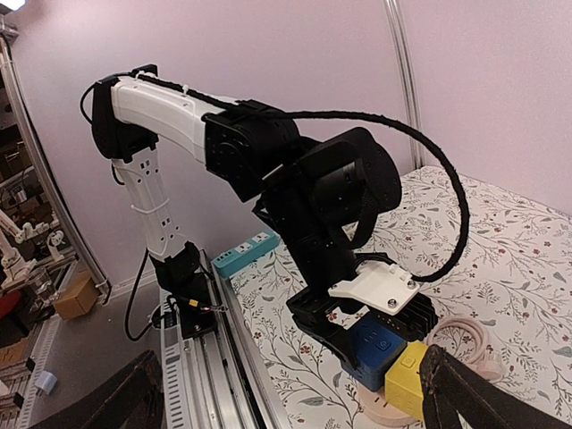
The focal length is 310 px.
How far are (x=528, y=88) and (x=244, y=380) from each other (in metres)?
0.80

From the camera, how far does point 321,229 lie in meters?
0.27

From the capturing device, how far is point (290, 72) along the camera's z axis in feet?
2.35

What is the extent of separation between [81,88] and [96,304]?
0.54 m

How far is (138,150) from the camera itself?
400mm

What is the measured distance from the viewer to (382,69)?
0.80 metres

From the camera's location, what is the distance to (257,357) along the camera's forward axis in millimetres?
442

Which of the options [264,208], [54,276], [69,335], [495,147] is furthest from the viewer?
[54,276]

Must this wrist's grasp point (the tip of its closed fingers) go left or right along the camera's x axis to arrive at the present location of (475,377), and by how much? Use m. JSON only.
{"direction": "right", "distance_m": 0.052}

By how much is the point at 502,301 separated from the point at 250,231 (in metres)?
0.63

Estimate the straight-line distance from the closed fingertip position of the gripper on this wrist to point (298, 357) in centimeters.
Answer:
37.2

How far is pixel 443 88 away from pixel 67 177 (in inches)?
39.59

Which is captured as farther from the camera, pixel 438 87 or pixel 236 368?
pixel 438 87

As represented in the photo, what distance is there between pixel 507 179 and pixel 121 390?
0.85 meters

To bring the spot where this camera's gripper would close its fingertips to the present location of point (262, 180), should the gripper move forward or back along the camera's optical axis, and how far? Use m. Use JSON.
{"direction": "forward", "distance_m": 0.159}

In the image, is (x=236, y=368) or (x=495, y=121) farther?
(x=495, y=121)

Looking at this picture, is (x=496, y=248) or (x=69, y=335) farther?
(x=69, y=335)

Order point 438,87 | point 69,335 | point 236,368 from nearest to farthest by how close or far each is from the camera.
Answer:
1. point 236,368
2. point 69,335
3. point 438,87

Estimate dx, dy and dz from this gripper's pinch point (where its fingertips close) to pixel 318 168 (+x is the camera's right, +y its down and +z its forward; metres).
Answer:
(0.023, -0.087, 0.142)

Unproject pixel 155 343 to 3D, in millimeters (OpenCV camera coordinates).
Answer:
(-253, 251, 511)

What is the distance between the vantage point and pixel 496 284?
1.387ft

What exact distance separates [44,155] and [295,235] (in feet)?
2.17

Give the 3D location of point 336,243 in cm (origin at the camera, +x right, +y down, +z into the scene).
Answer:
(4.4, 2.8, 27.0)

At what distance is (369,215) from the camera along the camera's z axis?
22.2 centimetres

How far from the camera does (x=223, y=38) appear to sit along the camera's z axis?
0.63 meters

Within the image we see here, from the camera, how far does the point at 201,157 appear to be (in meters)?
0.28

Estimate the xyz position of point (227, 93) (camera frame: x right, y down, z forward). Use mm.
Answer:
(-142, -283, 679)
